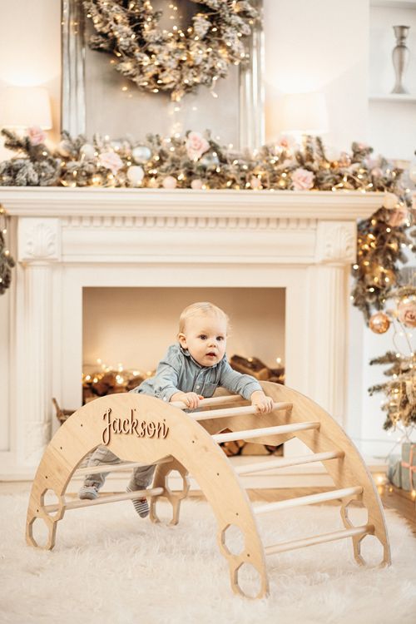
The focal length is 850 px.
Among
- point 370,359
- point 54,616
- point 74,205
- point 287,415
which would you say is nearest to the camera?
point 54,616

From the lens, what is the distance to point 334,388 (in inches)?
159

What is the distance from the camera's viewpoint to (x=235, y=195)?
12.6ft

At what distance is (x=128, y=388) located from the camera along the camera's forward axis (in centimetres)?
426

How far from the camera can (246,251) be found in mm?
4016

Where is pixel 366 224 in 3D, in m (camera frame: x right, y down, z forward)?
(0.77, -0.43, 4.13)

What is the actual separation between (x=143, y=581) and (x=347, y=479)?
694mm

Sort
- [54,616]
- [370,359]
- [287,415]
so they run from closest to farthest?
[54,616] → [287,415] → [370,359]

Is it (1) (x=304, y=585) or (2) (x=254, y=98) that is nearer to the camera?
(1) (x=304, y=585)

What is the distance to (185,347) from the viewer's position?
2881 millimetres

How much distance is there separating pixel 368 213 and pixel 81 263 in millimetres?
1355

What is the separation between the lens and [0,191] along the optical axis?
373 centimetres

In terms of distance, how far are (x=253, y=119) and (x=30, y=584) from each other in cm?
254

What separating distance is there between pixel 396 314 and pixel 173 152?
49.1 inches

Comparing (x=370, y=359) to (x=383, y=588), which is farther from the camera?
(x=370, y=359)

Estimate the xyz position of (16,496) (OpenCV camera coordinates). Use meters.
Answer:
(-0.78, 0.75, 3.45)

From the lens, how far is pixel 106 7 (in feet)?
12.8

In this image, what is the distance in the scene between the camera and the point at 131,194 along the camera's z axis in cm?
378

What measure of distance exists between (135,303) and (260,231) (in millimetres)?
890

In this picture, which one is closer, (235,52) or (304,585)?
(304,585)

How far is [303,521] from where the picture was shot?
312 centimetres

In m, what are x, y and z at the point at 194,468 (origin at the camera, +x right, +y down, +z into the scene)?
(-0.04, 0.44, 2.40)

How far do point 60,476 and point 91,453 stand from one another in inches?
9.9
